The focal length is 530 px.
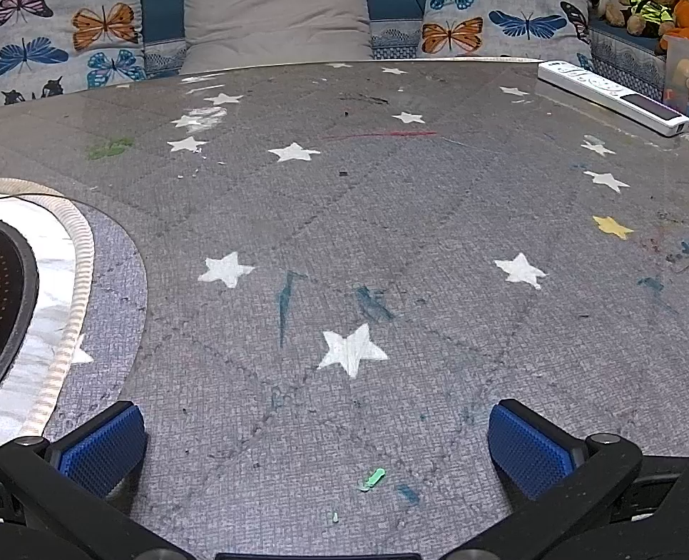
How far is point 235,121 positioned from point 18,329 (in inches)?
9.01

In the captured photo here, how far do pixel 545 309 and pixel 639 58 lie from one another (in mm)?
1679

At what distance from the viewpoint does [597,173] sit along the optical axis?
1.054 feet

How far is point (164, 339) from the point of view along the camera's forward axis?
19.4 cm

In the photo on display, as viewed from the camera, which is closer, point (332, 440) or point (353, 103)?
point (332, 440)

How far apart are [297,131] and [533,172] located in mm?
159

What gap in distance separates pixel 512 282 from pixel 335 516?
5.20 inches

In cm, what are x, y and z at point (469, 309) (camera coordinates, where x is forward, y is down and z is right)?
(21.2, 1.2, 5.0)

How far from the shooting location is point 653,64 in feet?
4.564

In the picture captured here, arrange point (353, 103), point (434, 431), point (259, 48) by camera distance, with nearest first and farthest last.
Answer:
point (434, 431) → point (353, 103) → point (259, 48)

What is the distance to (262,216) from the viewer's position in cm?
26.5

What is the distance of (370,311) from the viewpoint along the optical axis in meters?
0.209

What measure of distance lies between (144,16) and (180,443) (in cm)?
175.4

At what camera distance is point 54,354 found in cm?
18.6

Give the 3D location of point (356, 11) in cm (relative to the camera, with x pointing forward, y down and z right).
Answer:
(160.8, -88.0, 4.8)

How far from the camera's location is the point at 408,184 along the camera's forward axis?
0.297 m

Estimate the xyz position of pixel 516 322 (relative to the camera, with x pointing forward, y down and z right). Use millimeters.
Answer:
(205, 17, 68)

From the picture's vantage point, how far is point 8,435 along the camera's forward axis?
0.505 ft

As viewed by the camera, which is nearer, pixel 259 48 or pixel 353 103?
pixel 353 103

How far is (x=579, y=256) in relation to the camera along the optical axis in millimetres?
244

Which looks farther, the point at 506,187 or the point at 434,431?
the point at 506,187

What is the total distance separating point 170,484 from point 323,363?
0.223ft

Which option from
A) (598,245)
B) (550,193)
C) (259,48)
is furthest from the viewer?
(259,48)
